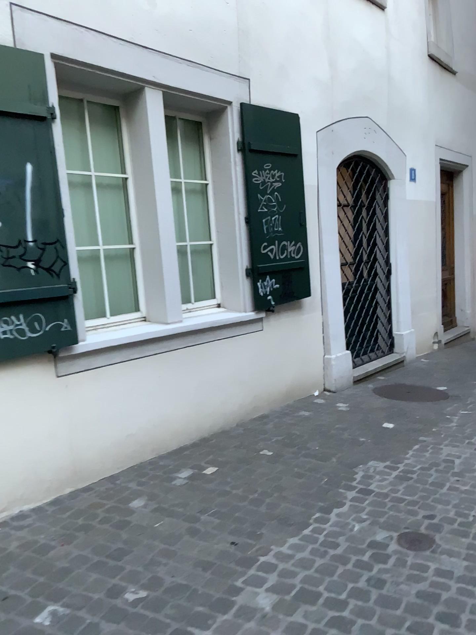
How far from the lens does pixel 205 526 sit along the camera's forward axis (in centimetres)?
268

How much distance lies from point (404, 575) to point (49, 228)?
8.13ft

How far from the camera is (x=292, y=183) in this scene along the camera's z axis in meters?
4.73

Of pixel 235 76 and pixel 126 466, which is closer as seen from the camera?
pixel 126 466

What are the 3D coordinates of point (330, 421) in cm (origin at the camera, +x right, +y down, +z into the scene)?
(76, 91, 432)

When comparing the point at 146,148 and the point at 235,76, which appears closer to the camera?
the point at 146,148

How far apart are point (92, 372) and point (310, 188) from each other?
9.08 ft

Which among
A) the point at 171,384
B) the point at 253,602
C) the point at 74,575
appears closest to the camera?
the point at 253,602

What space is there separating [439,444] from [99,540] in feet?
7.74

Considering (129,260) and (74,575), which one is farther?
(129,260)

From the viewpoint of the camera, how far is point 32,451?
3002mm

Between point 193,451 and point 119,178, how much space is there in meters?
2.03

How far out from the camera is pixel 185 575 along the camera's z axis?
89.5 inches

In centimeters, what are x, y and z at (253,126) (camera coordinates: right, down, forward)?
(13, -153, 440)

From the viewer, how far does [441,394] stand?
4926 millimetres

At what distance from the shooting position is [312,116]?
4.96 meters

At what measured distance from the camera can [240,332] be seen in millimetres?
4383

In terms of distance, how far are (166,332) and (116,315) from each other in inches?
16.0

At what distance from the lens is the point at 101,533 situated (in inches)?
104

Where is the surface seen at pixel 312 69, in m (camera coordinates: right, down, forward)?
(0.70, -2.25, 4.93)

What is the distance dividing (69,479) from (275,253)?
2.49 m

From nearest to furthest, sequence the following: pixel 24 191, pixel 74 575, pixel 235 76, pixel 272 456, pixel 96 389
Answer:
pixel 74 575 → pixel 24 191 → pixel 96 389 → pixel 272 456 → pixel 235 76

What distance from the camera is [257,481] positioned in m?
3.20
